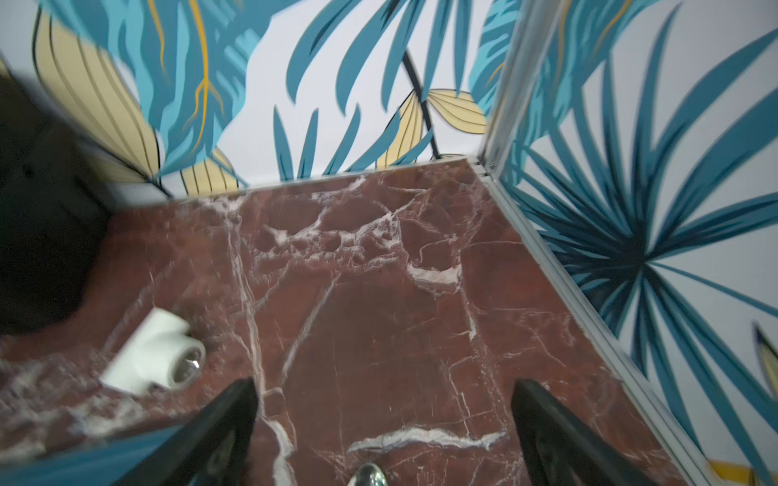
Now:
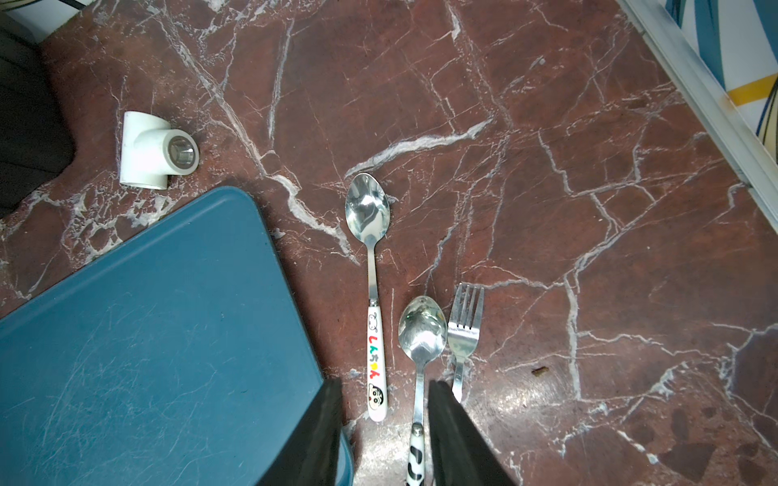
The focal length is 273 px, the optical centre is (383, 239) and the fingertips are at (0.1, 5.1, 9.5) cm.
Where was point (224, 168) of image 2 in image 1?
[220, 391]
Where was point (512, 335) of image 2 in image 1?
out of view
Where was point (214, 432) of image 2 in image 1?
out of view
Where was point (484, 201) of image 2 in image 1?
out of view
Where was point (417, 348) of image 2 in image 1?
out of view
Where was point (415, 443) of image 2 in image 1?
out of view
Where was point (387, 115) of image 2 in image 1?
[405, 392]
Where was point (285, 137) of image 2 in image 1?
[298, 379]
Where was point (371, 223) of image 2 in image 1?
out of view
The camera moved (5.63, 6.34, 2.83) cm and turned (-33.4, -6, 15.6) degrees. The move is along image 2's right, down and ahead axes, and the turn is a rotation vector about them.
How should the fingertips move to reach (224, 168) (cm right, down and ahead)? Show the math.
In image 1: (220, 391)
Lens distortion: small, but non-square pixels can throw off triangulation
Depth by eye ≈ 26.7 cm
Right of the camera ≈ -15.6 cm
Down from the camera ≈ -6.5 cm
Offset = (right, down, depth) - fingertips = (-15.6, -6.5, 26.7) - (0.1, 5.1, 9.5) = (-15.7, -11.6, 17.2) cm
Between the fingers? no
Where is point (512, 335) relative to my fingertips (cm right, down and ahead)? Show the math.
In image 1: out of view, so can't triangulate
Depth by eye ≈ 20.9 cm
Right of the camera ≈ 9.9 cm
Down from the camera ≈ 6.9 cm
Offset = (right, down, depth) - fingertips = (9.9, 6.9, 20.9) - (0.1, 5.1, 9.5) = (9.8, 1.8, 11.4) cm
Between the fingers? no
